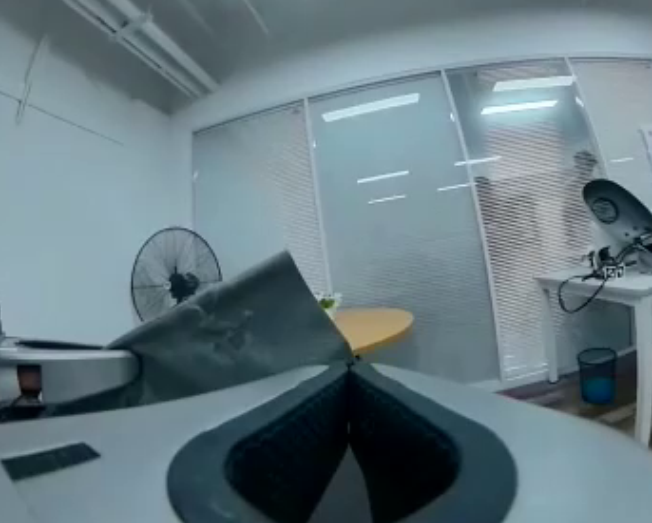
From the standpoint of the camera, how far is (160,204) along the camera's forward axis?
2207 mm

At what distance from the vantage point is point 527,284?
1.69 metres

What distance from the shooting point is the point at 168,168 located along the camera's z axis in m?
2.31

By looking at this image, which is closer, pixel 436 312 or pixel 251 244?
pixel 436 312

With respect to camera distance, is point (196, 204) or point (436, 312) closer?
point (436, 312)

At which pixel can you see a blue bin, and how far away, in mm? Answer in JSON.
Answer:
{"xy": [597, 373], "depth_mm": 1197}

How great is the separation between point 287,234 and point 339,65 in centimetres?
143.7

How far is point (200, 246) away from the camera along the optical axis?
81.04 inches

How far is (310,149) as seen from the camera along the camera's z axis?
6.708ft

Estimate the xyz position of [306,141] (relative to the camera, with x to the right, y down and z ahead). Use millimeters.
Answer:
(-155, -907, 2052)

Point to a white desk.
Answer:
(649, 286)

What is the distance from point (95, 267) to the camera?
1.63m

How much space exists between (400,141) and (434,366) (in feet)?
5.26

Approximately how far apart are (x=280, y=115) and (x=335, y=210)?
92.7 centimetres

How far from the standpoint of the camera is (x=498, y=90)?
1.68 m

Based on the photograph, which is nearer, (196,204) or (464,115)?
(464,115)

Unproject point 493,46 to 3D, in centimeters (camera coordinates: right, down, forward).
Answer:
(133.6, -170.3, 167.7)

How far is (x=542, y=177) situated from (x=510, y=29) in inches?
53.12

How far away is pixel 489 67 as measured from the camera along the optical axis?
1.69 meters
